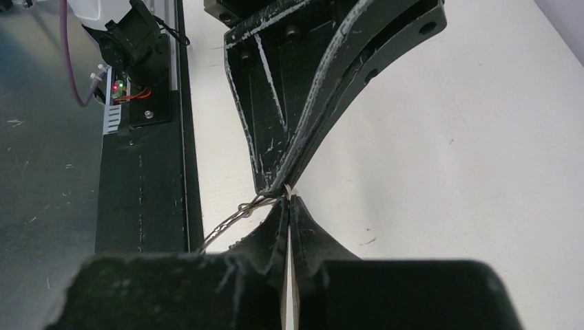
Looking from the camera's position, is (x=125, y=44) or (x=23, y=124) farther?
(x=23, y=124)

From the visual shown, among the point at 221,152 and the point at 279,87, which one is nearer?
the point at 279,87

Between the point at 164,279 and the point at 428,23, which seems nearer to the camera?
the point at 164,279

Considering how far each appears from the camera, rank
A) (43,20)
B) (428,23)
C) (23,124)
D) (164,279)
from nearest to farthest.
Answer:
(164,279)
(428,23)
(23,124)
(43,20)

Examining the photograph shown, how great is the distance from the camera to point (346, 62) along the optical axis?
0.134 metres

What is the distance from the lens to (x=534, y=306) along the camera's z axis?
15.13 inches

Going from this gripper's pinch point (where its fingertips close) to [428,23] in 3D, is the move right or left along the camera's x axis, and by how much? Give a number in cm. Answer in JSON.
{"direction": "right", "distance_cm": 6.7}

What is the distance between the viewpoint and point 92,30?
15.91 inches

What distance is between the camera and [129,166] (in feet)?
1.534

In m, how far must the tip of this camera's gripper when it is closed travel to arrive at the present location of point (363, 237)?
0.302

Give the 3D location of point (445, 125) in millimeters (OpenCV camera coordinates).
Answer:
(252, -70, 489)

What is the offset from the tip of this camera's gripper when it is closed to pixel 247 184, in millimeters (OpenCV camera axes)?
(-67, 8, 304)

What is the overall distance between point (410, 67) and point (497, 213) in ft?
0.933

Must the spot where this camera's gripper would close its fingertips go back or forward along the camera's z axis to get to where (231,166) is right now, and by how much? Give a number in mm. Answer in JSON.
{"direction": "forward", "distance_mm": 316}

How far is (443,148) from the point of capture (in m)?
0.472

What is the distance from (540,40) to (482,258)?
0.444 metres

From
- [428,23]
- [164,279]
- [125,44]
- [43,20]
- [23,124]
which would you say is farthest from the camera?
[43,20]

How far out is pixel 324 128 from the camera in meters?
0.152

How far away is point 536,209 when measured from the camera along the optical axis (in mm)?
433

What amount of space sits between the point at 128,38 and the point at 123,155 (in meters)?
0.178

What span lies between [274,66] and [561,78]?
0.619 m

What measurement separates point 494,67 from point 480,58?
0.100ft

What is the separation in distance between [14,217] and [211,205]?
29.6 centimetres

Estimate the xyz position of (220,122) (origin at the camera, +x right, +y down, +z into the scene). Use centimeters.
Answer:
(-12.1, -7.5, 49.6)

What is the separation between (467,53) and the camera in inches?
21.51

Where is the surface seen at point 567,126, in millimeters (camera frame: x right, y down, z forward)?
(451, -68, 484)

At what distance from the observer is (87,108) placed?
51.4 centimetres
